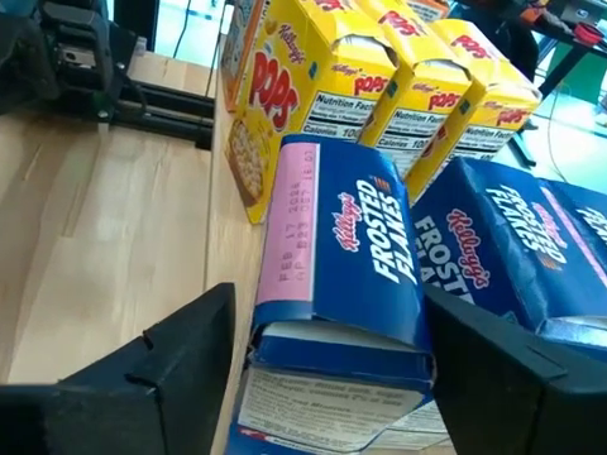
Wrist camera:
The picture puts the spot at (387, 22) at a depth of 8.3 in.
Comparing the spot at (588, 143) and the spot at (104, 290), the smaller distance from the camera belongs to the spot at (104, 290).
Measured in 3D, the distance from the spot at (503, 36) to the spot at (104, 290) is 102.5 in.
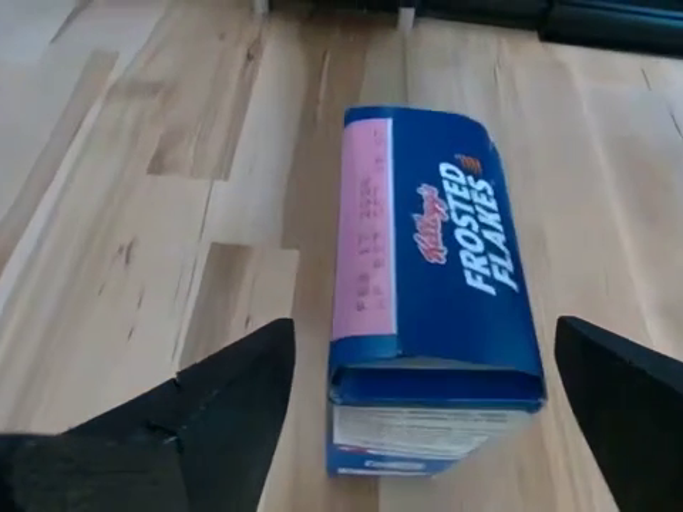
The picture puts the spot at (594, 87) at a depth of 12.6 in.
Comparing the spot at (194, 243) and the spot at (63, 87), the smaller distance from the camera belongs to the spot at (194, 243).
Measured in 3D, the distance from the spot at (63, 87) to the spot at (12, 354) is 6.7 in.
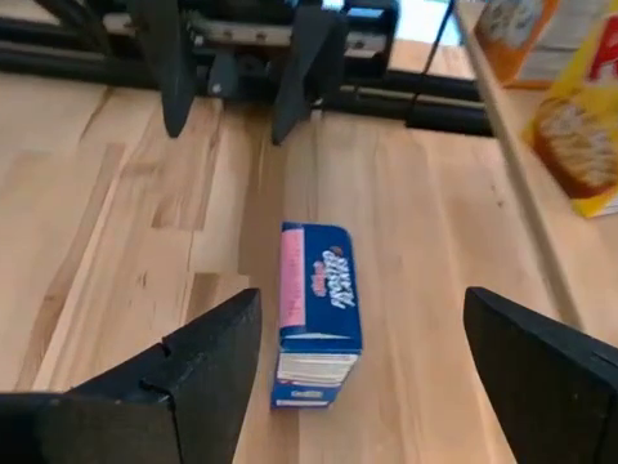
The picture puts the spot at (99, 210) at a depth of 14.5 in.
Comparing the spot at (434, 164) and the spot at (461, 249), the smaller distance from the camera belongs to the spot at (461, 249).
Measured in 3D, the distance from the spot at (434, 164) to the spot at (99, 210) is 13.2 in.
